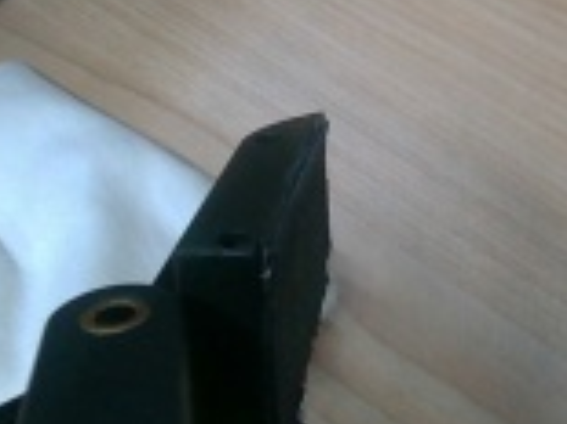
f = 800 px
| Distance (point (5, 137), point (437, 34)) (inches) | 4.1 |
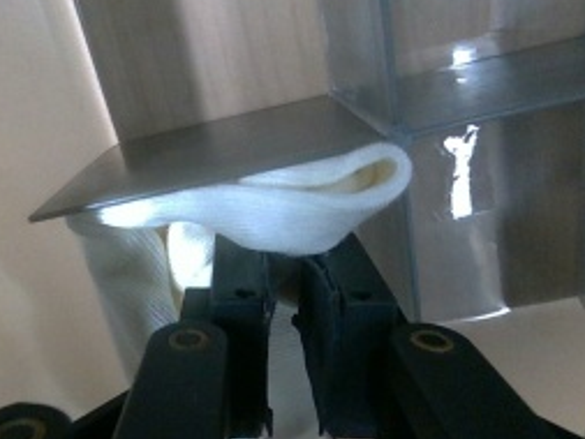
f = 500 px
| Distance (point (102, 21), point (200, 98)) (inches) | 1.1 |
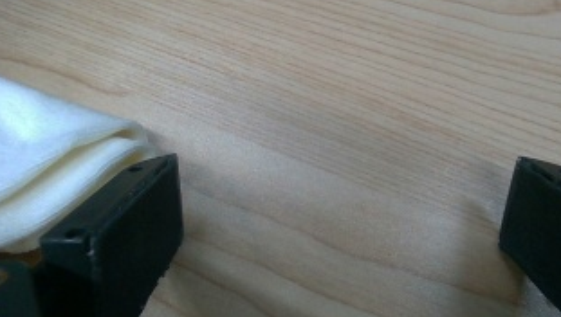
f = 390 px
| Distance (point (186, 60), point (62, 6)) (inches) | 2.2 |
